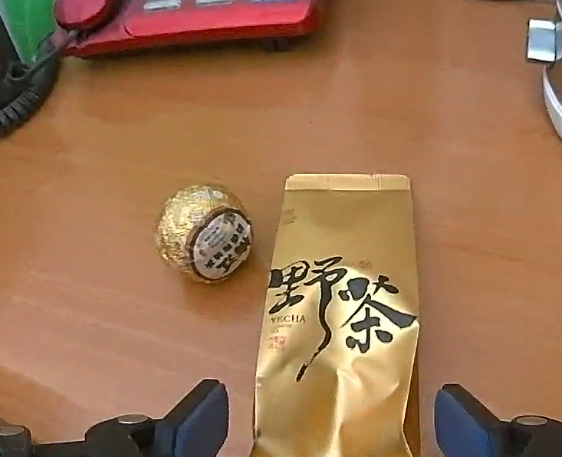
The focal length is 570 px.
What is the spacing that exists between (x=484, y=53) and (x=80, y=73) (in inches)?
9.97

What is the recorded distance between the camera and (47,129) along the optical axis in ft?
1.062

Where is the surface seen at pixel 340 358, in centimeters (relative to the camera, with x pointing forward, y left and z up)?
(18.0, -1.9, -4.1)

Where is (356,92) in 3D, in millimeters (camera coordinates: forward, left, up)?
(294, -38, 71)

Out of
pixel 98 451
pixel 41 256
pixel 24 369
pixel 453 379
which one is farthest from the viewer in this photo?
pixel 41 256

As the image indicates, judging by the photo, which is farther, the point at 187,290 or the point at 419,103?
the point at 419,103

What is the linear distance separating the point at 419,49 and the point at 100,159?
18.6 centimetres

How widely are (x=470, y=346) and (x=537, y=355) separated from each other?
2.5cm

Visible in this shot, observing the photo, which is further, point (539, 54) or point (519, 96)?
point (519, 96)

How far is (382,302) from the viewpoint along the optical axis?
0.187m

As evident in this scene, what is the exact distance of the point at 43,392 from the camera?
0.699 ft

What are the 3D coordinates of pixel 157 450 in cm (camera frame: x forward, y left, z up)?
(9.2, 2.2, -3.8)

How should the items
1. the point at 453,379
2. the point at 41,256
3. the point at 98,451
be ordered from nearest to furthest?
the point at 98,451 < the point at 453,379 < the point at 41,256

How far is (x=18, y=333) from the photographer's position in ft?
0.762

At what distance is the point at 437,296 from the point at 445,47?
0.168 meters

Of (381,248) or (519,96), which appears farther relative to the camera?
(519,96)

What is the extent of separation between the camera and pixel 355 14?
13.60 inches

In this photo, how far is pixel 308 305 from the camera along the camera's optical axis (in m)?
0.189

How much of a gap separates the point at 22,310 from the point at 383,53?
233mm

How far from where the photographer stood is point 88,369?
215 millimetres

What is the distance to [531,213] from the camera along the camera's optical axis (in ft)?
0.738

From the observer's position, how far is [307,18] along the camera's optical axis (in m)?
0.295

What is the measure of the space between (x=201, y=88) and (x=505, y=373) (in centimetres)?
22.3
